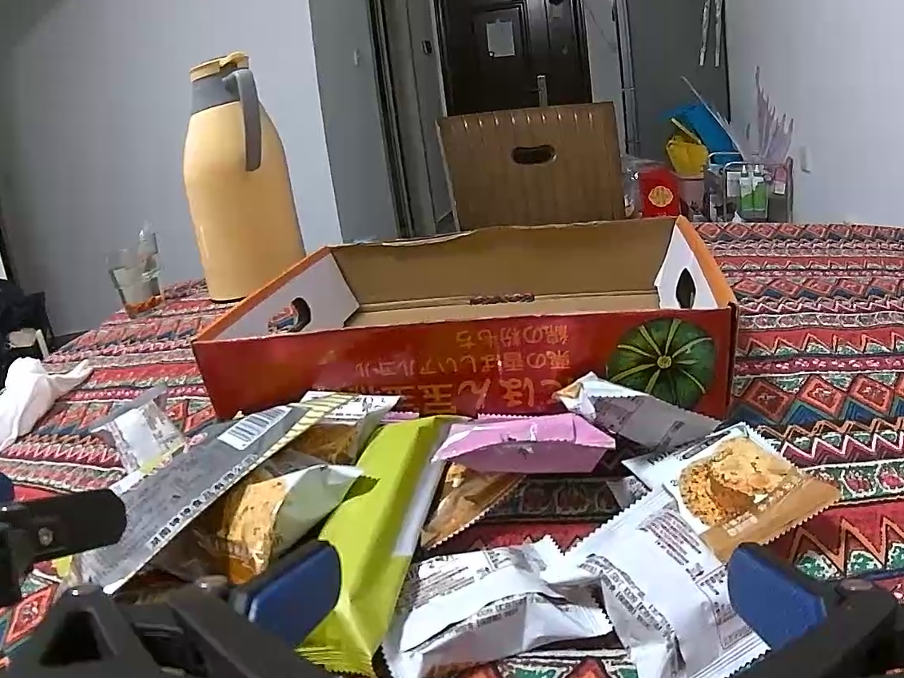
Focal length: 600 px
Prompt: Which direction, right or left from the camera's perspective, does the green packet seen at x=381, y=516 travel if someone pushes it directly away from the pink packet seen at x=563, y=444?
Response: Left

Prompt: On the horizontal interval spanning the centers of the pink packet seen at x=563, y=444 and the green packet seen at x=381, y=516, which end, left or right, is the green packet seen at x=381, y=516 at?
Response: Left

